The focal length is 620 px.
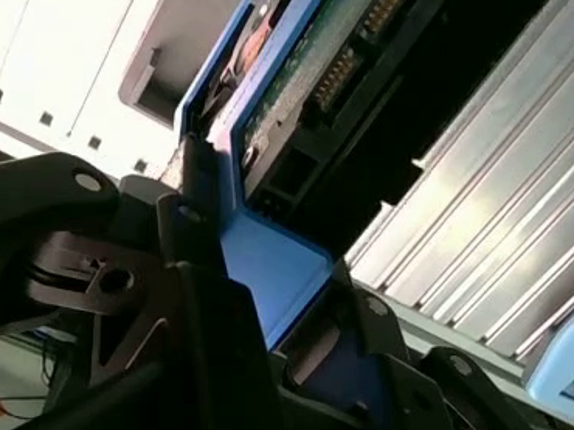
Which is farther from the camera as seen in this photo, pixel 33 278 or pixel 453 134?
pixel 453 134

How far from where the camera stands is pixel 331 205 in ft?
0.43

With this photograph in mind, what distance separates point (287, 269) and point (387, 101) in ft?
0.13

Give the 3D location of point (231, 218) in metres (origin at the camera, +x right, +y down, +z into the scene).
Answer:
(-0.012, 0.001, 0.127)

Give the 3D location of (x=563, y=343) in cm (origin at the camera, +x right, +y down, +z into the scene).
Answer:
(23.1, 10.9, 54.3)

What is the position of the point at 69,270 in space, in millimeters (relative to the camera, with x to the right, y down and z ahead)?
(-37, 10, 102)

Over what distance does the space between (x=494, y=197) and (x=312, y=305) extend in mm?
416

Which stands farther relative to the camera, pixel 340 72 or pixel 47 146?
pixel 47 146

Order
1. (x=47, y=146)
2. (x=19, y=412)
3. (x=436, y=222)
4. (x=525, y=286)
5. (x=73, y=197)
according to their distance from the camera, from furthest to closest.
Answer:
(x=19, y=412) → (x=525, y=286) → (x=436, y=222) → (x=47, y=146) → (x=73, y=197)

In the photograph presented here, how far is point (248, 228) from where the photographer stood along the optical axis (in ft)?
0.42

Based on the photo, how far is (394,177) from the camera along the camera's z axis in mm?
128

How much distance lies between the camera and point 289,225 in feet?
0.43

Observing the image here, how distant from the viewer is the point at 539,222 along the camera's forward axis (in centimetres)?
53.5

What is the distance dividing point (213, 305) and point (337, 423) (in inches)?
1.01

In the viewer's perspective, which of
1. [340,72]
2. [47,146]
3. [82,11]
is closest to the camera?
[340,72]

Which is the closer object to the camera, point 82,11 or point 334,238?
point 334,238

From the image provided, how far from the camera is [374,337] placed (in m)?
0.12

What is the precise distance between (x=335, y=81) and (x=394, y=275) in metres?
0.44

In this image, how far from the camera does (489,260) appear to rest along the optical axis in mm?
546

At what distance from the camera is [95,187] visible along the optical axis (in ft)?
0.34

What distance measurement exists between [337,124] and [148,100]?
0.31m

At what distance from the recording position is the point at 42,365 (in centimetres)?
135.9
